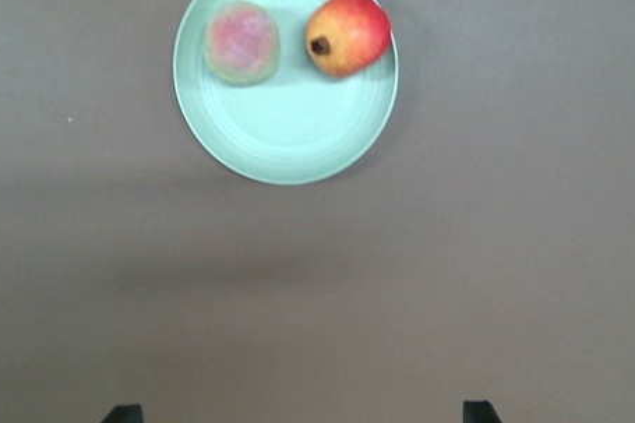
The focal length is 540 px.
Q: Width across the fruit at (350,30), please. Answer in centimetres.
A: The physical width of the fruit at (350,30) comes out to 7.8 cm.
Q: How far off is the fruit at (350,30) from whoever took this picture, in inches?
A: From the viewpoint of this photo, the fruit at (350,30) is 19.0 in away.
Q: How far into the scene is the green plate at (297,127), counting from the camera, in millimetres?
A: The green plate at (297,127) appears at a camera distance of 569 mm.
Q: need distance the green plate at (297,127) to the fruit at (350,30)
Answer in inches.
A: The vector from the green plate at (297,127) to the fruit at (350,30) has a length of 5.0 in.
